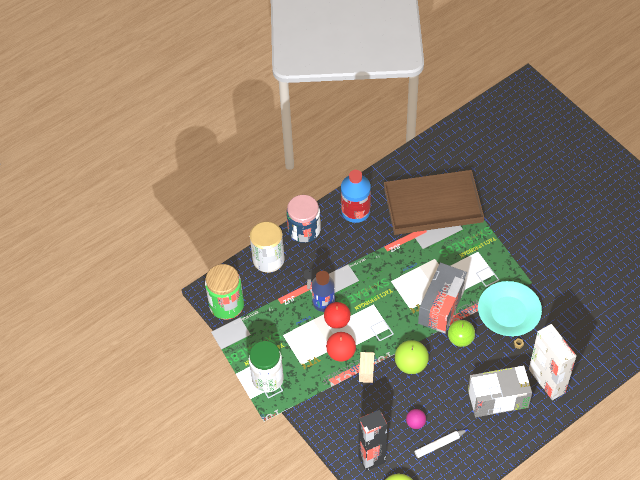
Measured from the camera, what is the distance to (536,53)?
4400 mm

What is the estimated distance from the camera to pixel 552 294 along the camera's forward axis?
299.5 cm

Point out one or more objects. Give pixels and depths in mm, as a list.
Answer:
- jar (266, 366): 2778 mm
- plate (509, 308): 2972 mm

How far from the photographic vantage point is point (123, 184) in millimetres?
4152

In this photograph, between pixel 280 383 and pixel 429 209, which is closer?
pixel 280 383

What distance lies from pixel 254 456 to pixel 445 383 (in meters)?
0.931

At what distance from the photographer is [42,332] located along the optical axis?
3.869 meters

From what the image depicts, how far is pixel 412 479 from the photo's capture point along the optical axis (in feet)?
8.877

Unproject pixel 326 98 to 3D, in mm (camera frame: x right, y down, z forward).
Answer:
(21, -465, 4319)

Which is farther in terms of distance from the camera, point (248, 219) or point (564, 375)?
point (248, 219)

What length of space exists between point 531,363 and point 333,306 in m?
0.452

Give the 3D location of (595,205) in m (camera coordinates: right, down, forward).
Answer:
(0.655, -0.082, 3.124)

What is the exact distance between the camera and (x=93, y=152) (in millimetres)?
4223

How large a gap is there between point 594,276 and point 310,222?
66.4 centimetres

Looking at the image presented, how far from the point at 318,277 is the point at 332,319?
100mm

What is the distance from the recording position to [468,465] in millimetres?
2775

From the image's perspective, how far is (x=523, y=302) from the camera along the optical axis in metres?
2.978
